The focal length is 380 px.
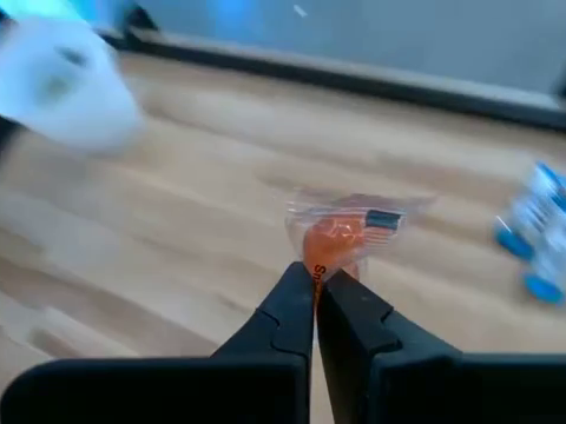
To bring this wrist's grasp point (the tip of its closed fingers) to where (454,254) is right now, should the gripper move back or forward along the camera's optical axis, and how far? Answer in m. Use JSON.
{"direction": "forward", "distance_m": 0.259}

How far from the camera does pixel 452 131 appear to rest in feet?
1.368

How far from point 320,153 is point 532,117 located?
0.223 meters

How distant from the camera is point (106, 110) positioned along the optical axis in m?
0.462

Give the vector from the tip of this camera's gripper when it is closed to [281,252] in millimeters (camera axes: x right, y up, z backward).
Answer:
(-12, -24, -298)

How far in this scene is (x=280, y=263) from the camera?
40.3cm

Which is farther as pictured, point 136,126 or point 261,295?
point 136,126

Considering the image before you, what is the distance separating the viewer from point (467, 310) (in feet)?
1.138

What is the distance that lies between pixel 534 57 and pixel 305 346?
177.1cm

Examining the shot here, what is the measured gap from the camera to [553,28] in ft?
4.799

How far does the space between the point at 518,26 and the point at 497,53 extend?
158mm

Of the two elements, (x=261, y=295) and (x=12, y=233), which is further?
(x=12, y=233)

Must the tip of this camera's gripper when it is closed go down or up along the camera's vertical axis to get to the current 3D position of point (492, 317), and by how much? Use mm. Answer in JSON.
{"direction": "down", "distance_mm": 76}

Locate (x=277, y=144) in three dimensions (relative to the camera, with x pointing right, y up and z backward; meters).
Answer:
(-0.006, 0.081, -0.460)

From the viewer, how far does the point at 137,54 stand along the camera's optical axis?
58.0 cm

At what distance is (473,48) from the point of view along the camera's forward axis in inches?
59.23

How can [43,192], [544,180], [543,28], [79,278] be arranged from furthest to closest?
[543,28], [43,192], [79,278], [544,180]

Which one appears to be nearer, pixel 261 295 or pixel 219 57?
pixel 261 295

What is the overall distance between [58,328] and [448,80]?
52.5cm

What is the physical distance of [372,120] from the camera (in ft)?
1.459

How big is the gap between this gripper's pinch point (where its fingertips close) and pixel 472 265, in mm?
304

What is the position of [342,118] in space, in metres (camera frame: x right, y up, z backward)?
(0.070, 0.111, -0.455)

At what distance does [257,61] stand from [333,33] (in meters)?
1.338

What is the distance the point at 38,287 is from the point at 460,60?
1.590 meters

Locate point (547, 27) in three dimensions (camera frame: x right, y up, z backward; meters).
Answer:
(1.024, 0.714, -1.472)

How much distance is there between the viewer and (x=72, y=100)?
41.8 centimetres

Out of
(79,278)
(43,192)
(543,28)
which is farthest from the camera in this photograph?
(543,28)
